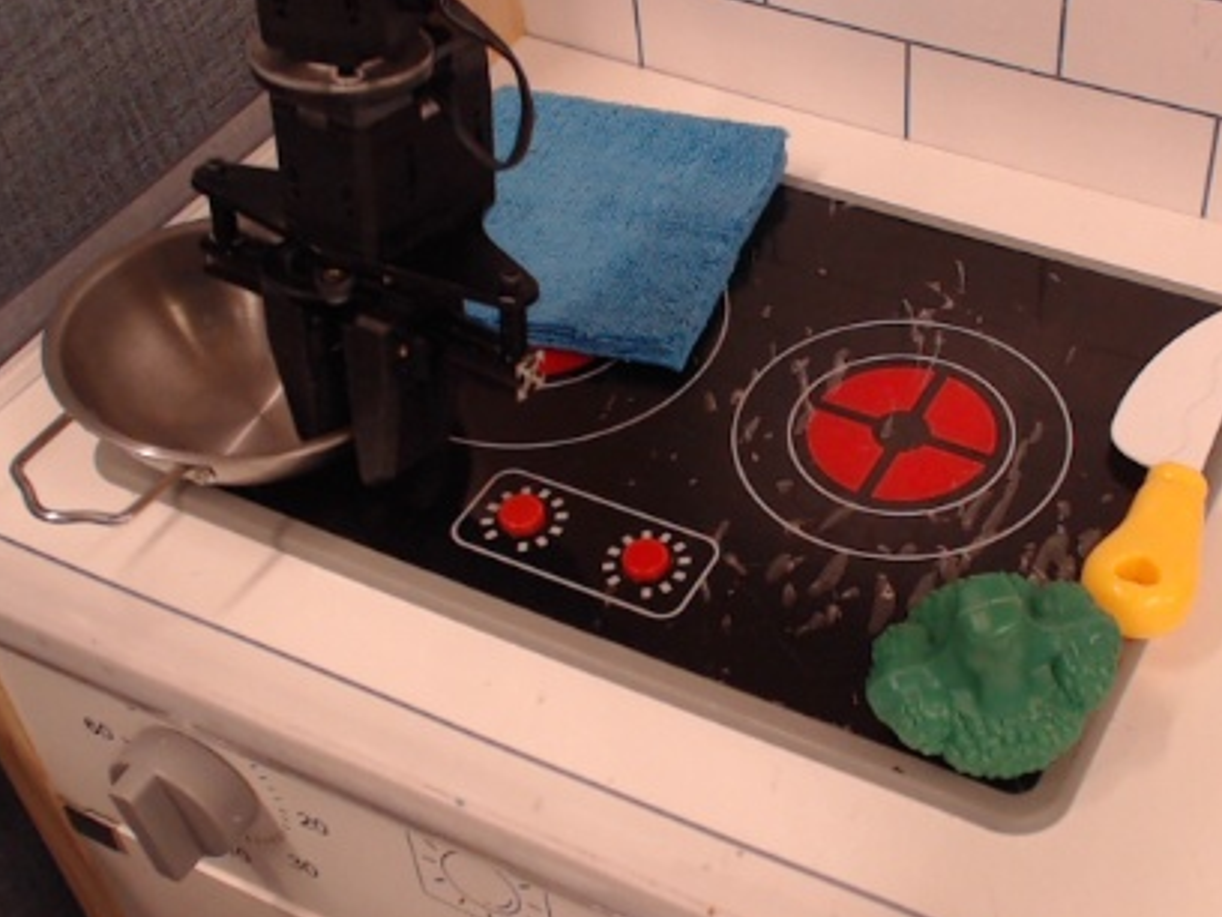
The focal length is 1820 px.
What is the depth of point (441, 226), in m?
0.43
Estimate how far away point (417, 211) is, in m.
0.43
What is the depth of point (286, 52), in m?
0.40
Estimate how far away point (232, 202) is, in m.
0.44
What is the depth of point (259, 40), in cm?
40.7
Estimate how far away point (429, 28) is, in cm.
42.3
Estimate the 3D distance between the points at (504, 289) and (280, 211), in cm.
6.6
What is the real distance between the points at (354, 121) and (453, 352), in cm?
5.9
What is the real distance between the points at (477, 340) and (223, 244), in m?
0.08
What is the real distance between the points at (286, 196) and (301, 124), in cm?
2.2
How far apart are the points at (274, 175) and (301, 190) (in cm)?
3.4
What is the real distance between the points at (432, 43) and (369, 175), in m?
0.03
